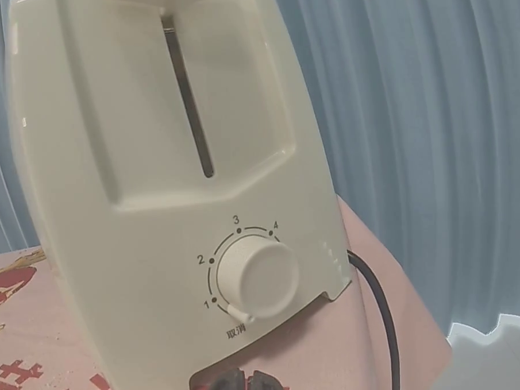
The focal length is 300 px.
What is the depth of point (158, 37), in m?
0.10
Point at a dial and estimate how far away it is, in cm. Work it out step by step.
Location: (257, 280)
Opposite edges: (244, 234), (271, 317)
Apparent size = sqrt((271 - 244)^2 + (317 - 234)^2) = 87 px
Physical size ≈ 3.2 cm
Depth = focal length * physical size / apparent size = 300 * 3.2 / 87 = 11.0 cm
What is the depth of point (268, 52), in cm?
11.7
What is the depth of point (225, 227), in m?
0.11
